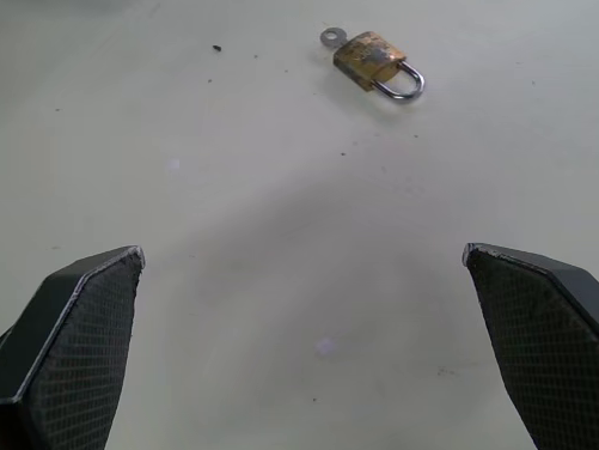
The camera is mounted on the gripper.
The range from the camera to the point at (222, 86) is 18.9 cm.
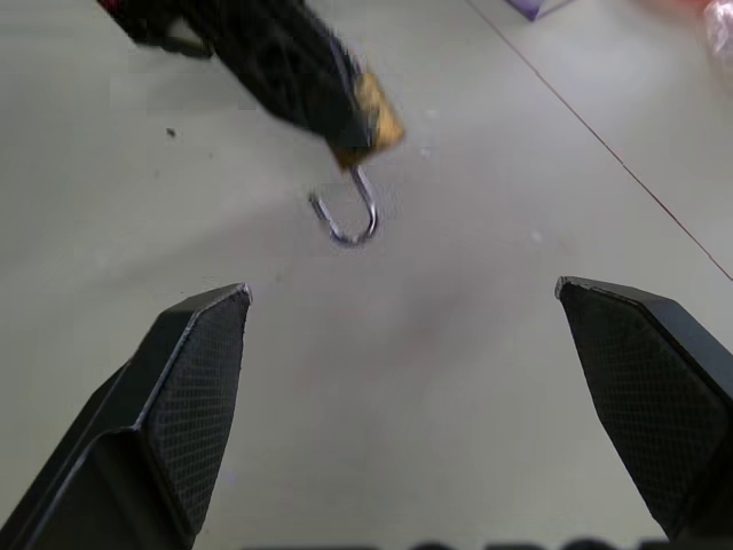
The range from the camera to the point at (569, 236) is 21.8 cm.
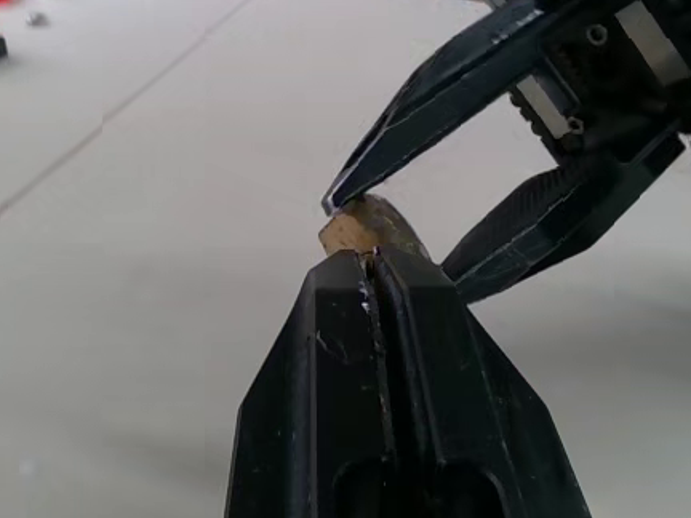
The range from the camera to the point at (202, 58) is 42.7 cm.
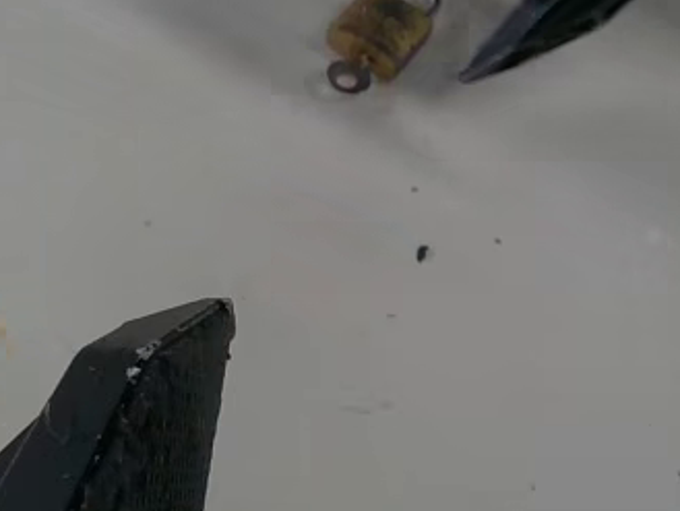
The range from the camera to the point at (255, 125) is 19.7 cm.
